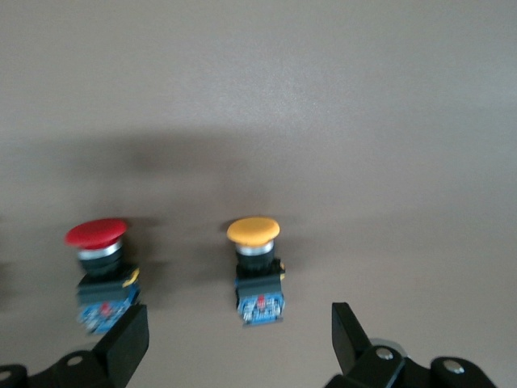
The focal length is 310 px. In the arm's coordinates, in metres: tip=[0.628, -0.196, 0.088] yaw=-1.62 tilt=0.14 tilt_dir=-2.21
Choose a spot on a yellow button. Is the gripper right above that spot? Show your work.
Yellow button: pixel (254, 230)
Spot straight below the gripper: (233, 254)
Offset right in the picture ≈ 0.015 m
Offset up in the picture ≈ 0.019 m
Picture right, in the arm's axes = (cos(yaw), sin(yaw)) = (cos(-1.62), sin(-1.62)) = (-0.049, -0.999)
Picture up, in the arm's axes = (-sin(yaw), cos(yaw)) = (0.999, -0.049)
Move = offset right × picture right + offset up × picture up = 0.015 × (-0.049, -0.999) + 0.019 × (0.999, -0.049) = (0.018, -0.016) m
Target = tip + move = (0.628, -0.196) + (0.018, -0.016) = (0.646, -0.212) m
Distance to move = √(0.018² + (-0.016)²) = 0.024 m
Lined up (within 0.02 m)? 0.024 ≥ 0.02, so no
